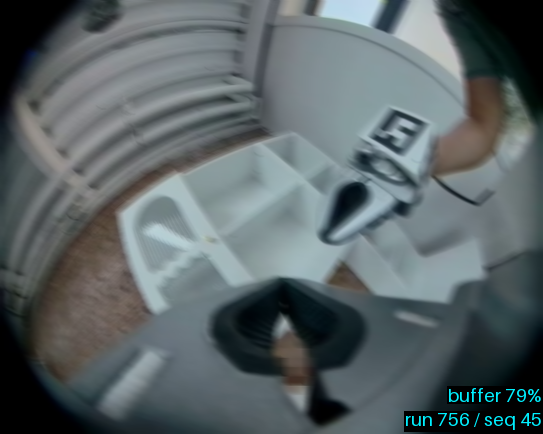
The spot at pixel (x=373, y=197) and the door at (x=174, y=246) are 48.1 cm apart.
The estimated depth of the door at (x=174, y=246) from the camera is 32.4 cm.
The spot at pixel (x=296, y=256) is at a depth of 63.8 cm.
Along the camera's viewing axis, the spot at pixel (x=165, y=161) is 82.0 cm out.
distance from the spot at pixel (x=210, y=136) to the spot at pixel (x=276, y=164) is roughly 92.9 cm
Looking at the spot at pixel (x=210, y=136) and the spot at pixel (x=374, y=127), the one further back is the spot at pixel (x=210, y=136).
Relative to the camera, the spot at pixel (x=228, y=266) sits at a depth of 32.5 cm.
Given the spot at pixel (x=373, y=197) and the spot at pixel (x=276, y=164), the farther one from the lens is the spot at pixel (x=276, y=164).
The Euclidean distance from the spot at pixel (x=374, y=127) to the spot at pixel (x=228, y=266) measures 41.2 cm.
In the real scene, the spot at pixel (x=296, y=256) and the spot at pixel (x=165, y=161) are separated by 121.4 cm, point to point.
